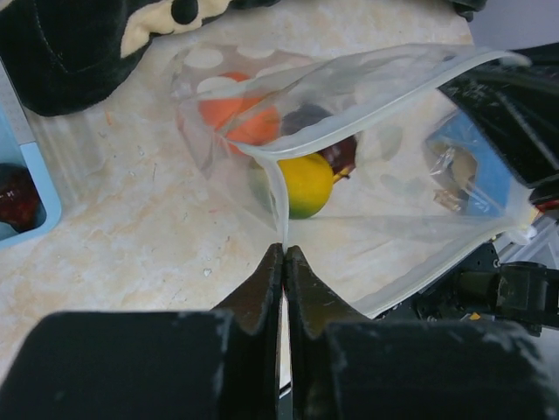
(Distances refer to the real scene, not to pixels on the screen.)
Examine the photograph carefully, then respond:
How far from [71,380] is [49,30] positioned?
0.315 meters

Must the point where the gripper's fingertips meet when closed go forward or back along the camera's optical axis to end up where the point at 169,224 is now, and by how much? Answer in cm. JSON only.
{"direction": "forward", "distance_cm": 21.1}

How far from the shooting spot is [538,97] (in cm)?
15.7

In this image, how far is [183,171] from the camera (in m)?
0.370

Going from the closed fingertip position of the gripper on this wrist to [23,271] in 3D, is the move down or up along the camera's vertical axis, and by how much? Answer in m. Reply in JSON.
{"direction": "down", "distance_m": 0.036}

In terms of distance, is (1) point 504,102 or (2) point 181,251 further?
(2) point 181,251

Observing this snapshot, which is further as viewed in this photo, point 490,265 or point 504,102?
point 490,265

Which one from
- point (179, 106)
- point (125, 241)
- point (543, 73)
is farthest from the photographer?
point (179, 106)

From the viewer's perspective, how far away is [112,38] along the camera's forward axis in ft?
0.914

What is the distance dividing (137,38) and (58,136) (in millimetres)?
120

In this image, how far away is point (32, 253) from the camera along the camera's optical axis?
30.7 cm

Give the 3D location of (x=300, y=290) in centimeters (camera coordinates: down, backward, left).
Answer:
(2.2, -9.4, -0.4)

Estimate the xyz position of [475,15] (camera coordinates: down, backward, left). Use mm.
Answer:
(-352, -608, -346)

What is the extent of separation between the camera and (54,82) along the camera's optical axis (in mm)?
278

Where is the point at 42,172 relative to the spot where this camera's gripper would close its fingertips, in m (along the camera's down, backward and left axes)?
(-0.047, -0.096, 0.177)

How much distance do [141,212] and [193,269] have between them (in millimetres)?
81

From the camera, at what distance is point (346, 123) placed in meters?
0.123

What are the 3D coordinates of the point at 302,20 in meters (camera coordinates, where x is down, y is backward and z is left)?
(-0.252, -0.450, -0.025)

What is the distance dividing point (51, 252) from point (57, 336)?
1.121 feet

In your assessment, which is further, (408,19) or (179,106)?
(408,19)

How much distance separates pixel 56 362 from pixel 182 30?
37.2 centimetres

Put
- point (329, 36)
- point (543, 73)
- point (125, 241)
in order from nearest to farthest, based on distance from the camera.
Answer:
1. point (543, 73)
2. point (125, 241)
3. point (329, 36)

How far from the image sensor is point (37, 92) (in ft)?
0.912

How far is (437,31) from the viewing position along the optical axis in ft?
1.847

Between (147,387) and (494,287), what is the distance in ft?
1.720

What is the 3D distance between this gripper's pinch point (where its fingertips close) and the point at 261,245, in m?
0.255

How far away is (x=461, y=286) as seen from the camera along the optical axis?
0.503m
